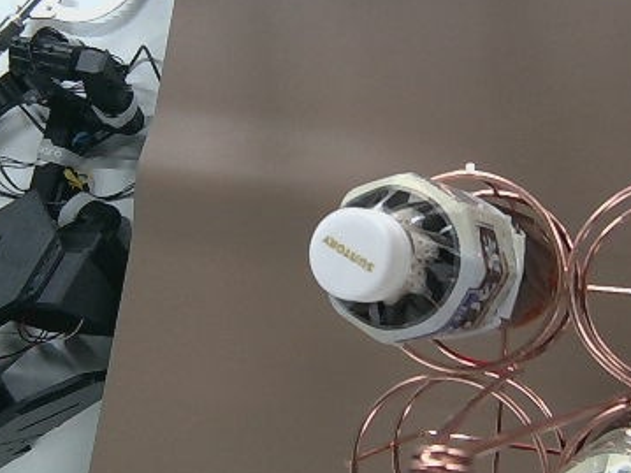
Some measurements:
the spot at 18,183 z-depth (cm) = 86.6
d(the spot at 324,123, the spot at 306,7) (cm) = 10.4
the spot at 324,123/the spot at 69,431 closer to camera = spot at 324,123
